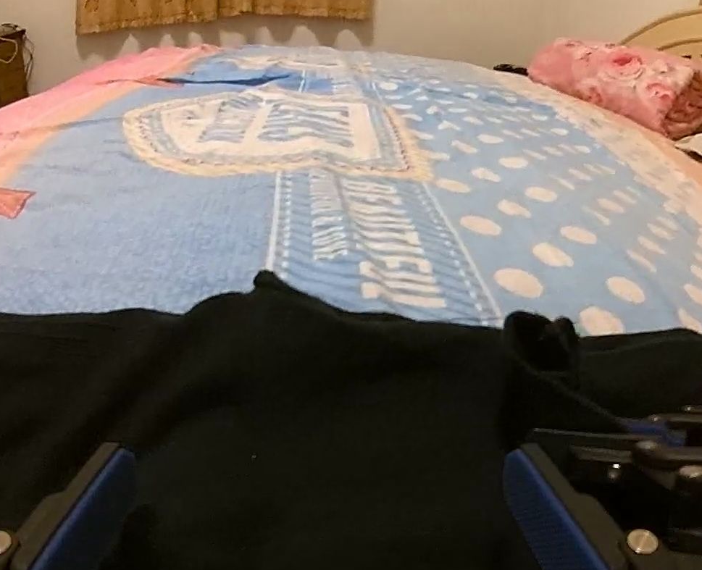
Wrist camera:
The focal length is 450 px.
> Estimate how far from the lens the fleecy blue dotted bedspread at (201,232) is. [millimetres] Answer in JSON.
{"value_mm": 269}
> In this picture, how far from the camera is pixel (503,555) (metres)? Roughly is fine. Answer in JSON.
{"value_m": 0.12}
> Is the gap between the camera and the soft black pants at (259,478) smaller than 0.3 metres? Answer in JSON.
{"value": true}
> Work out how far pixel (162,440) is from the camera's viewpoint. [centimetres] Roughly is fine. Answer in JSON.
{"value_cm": 14}
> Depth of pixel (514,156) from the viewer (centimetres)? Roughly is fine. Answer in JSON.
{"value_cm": 46}
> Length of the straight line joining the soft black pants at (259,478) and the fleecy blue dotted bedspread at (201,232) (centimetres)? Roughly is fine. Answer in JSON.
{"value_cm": 18}
